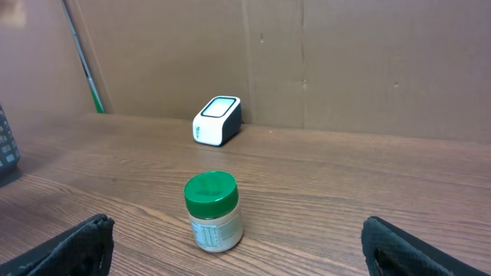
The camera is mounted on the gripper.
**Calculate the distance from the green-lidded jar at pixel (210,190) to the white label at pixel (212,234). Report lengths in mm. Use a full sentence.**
The 3D distance between the green-lidded jar at pixel (210,190) and the white label at pixel (212,234) comes to 54 mm.

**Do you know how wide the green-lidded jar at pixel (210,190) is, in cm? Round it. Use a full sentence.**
The real-world width of the green-lidded jar at pixel (210,190) is close to 6 cm.

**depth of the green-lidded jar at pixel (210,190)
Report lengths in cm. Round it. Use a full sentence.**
The green-lidded jar at pixel (210,190) appears at a camera distance of 30 cm.

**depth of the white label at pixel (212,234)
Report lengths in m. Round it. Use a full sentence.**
Looking through the camera, the white label at pixel (212,234) is about 0.30 m away.

